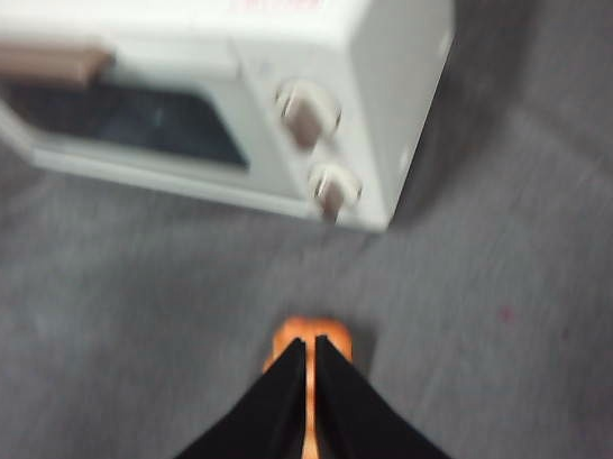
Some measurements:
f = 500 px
What's the front-to-back distance from the surface at 368,79 to the surface at 20,263, relative to the camera (m)? Around 0.216 metres
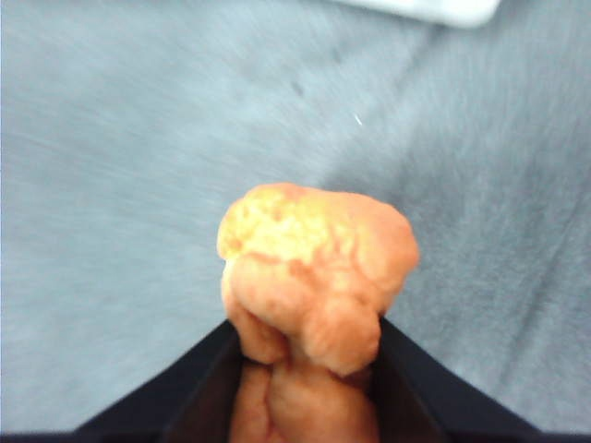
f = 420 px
What's the front-to-back distance from the surface at 273,367 to the surface at 418,200, relative to the camera (m)? Around 0.080 metres
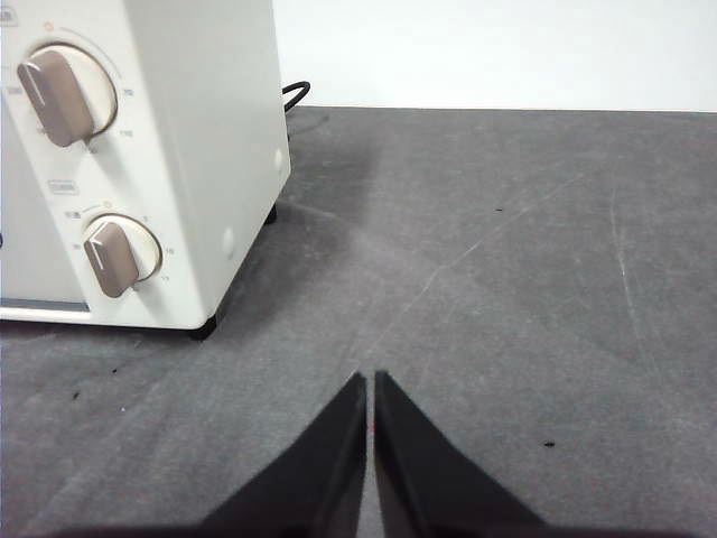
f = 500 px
What's the front-to-back distance from the surface at 170,504 to the surface at 285,169, relative to the camera (m)? Around 0.194 metres
